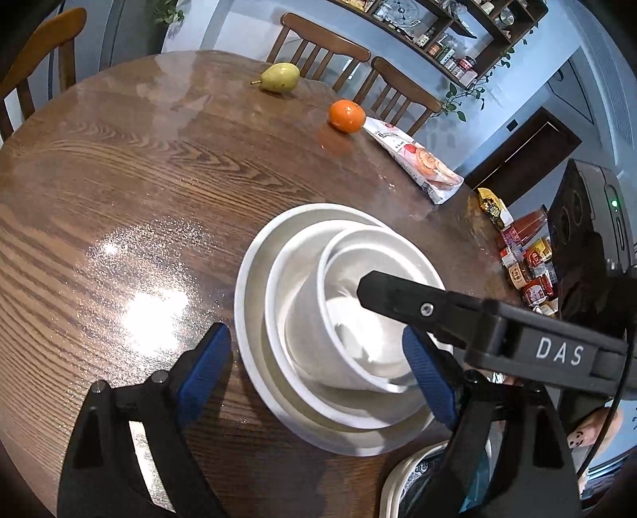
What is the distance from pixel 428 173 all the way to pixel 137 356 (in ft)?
1.42

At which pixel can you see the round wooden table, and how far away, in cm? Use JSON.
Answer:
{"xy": [120, 179], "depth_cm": 13.8}

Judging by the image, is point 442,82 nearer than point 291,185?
No

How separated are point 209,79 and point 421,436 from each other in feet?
1.69

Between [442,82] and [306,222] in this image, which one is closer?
[306,222]

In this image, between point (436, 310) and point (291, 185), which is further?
point (291, 185)

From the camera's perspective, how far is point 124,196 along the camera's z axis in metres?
0.14

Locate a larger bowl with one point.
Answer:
[279, 287]

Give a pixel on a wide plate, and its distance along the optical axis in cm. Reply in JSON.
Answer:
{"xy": [247, 303], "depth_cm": 9.2}

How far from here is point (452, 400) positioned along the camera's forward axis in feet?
0.20

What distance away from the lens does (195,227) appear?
156 mm

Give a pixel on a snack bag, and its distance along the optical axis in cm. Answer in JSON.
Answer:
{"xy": [418, 159], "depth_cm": 36.6}

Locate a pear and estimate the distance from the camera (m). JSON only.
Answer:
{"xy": [279, 78], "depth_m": 0.295}

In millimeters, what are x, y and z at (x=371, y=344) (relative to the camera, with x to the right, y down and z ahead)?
(32, 52, 143)

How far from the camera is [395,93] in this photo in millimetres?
971

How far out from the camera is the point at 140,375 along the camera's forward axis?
0.310 ft

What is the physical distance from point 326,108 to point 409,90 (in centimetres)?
87.4

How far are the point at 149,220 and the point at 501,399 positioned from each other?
0.21m

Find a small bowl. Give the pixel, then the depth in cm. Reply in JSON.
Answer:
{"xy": [350, 255], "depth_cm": 13.0}

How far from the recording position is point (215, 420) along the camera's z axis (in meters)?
0.10

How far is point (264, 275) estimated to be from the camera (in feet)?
0.34

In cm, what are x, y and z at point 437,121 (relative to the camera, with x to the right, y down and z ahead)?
(72.1, -84.7, 118.6)

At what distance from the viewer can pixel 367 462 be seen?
127mm
